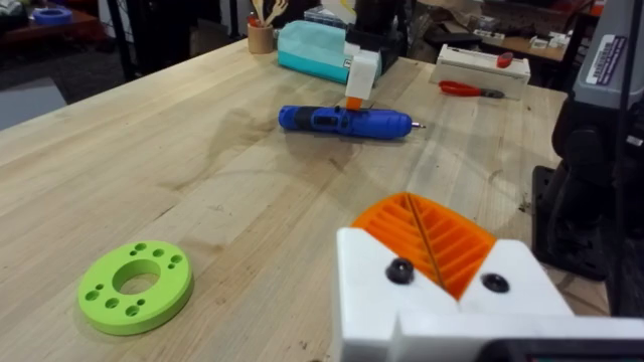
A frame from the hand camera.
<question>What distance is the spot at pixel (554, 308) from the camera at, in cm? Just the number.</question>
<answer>8.2</answer>
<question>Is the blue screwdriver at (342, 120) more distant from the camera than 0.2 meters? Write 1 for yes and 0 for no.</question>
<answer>1</answer>
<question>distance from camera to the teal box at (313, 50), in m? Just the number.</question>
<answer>0.723</answer>
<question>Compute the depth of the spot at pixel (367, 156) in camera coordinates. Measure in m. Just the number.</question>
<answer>0.514</answer>
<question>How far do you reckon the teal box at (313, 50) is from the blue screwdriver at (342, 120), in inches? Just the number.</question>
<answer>10.4</answer>
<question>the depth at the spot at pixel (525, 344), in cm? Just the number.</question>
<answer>6.6</answer>
